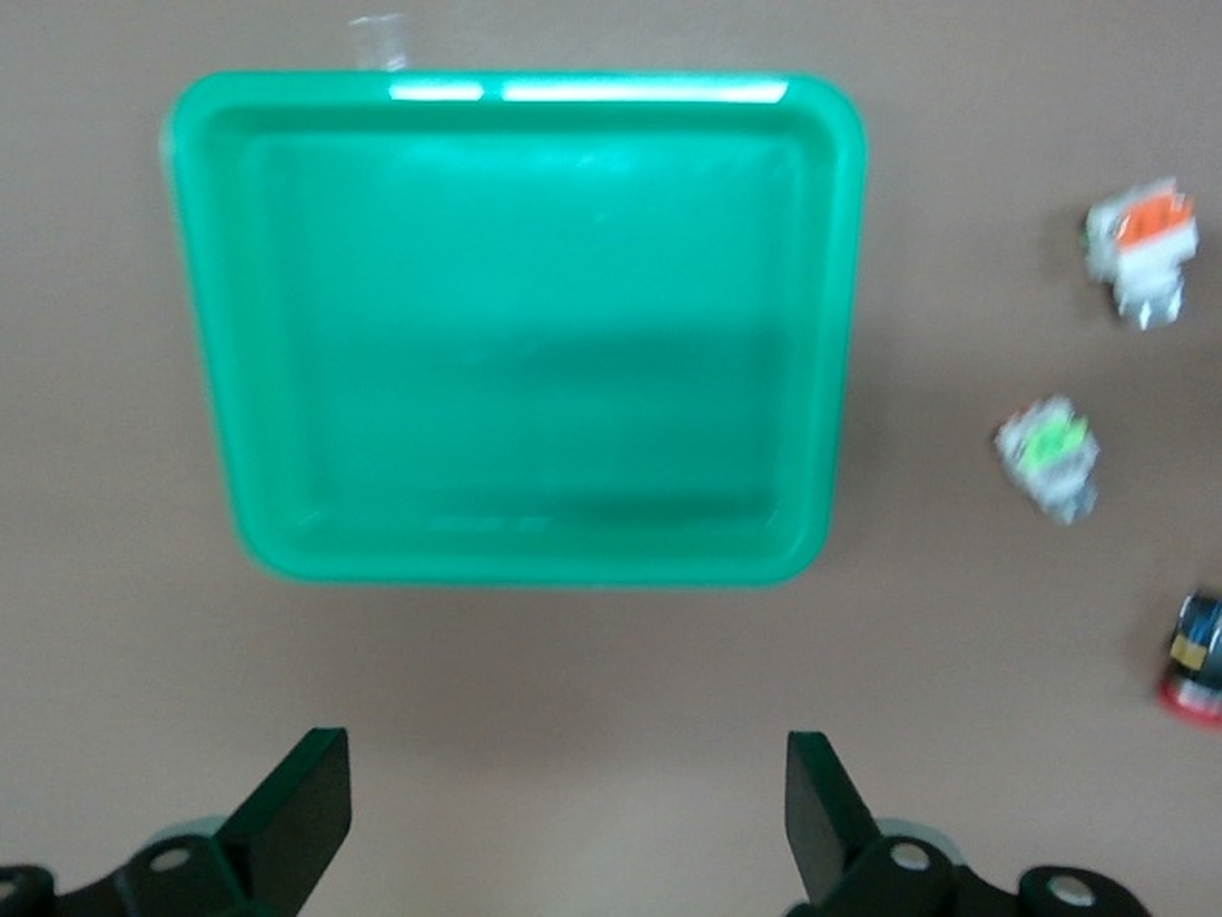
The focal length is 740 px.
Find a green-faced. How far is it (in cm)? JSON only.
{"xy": [1045, 453], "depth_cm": 41.8}
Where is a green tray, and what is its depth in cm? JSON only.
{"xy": [516, 556], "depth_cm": 44.0}
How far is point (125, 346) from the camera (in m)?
0.412
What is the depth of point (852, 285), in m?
0.373
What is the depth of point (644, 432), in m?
0.428
